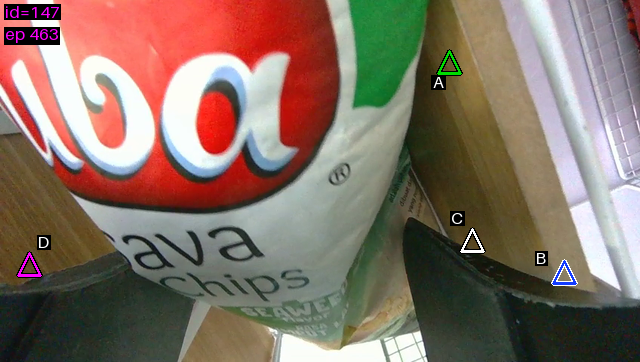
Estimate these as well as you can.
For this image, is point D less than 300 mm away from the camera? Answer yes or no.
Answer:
yes
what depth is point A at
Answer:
Close to 76 mm.
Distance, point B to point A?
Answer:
Around 58 mm, point to point.
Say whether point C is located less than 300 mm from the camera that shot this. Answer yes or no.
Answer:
yes
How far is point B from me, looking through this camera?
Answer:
Point B sits about 79 mm away.
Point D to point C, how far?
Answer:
Close to 170 mm.
